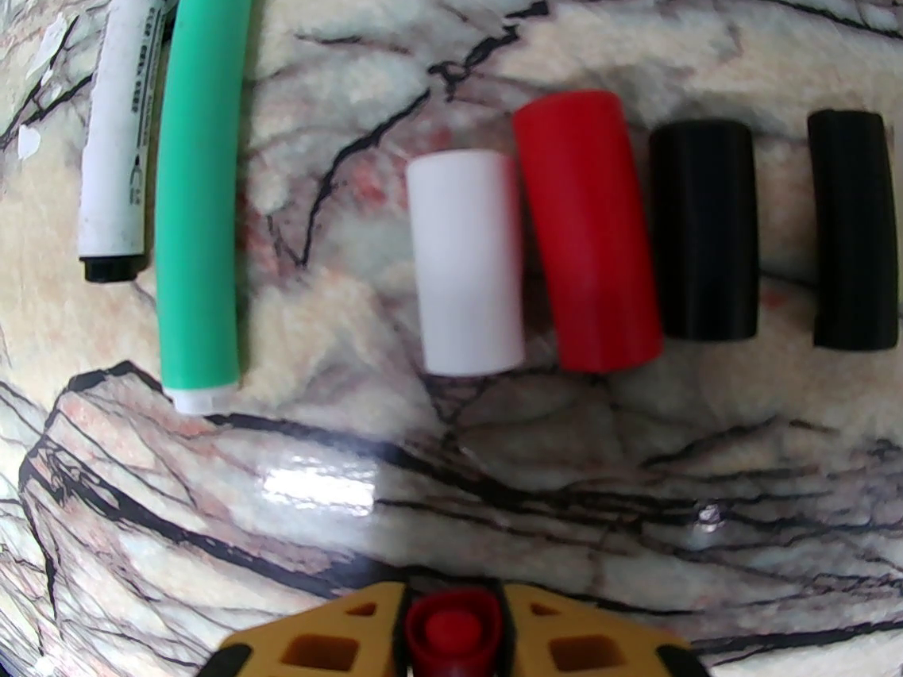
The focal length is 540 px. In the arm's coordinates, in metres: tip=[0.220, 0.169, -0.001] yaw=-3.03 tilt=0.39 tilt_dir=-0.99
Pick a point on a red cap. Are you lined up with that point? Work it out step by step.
Red cap: pixel (453, 630)
Where the gripper would land: (471, 565)
Offset right in the image ≈ 0.000 m
Offset up in the image ≈ -0.003 m
Image right, in the arm's axes = (cos(yaw), sin(yaw)) = (cos(-3.03), sin(-3.03)) = (-0.994, -0.111)
Image up, in the arm's axes = (-sin(yaw), cos(yaw)) = (0.111, -0.994)
Move = offset right * image right + offset up * image up = 0.000 * (-0.994, -0.111) + (-0.003) * (0.111, -0.994) = (0.000, 0.003) m
New position = tip + move = (0.220, 0.169) + (0.000, 0.003) = (0.220, 0.172) m
Distance to move = sqrt(0.000^2 + 0.003^2) = 0.003 m
Lined up (within 0.02 m)? 0.003 < 0.02, so yes
